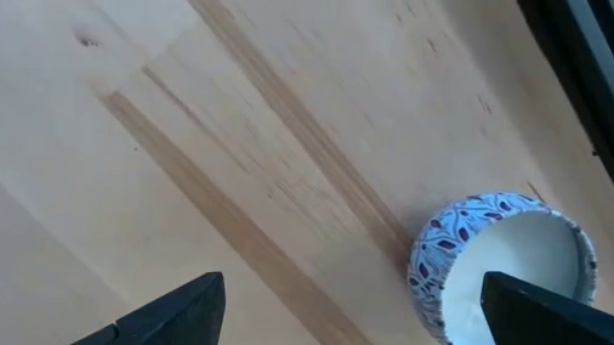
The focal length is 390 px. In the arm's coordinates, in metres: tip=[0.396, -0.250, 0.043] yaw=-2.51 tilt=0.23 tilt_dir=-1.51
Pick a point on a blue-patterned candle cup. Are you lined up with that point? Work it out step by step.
Blue-patterned candle cup: at (472, 283)
Where the gripper would land: (336, 246)
Gap right in the picture ≈ 0.044 m
Gap up in the picture ≈ -0.008 m
Picture right, in the arm's axes = (cos(yaw), sin(yaw)) = (cos(-2.51), sin(-2.51)) = (-0.807, -0.590)
Picture up, in the arm's axes = (-sin(yaw), cos(yaw)) = (0.590, -0.807)
Move = gap right × picture right + gap up × picture up = 0.044 × (-0.807, -0.590) + (-0.008) × (0.590, -0.807) = (-0.040, -0.020) m
New position = tip + move = (0.396, -0.250) + (-0.040, -0.020) = (0.356, -0.270) m
Length of the move = √((-0.040)² + (-0.020)²) = 0.045 m
Lined up (within 0.02 m)? 0.045 ≥ 0.02, so no
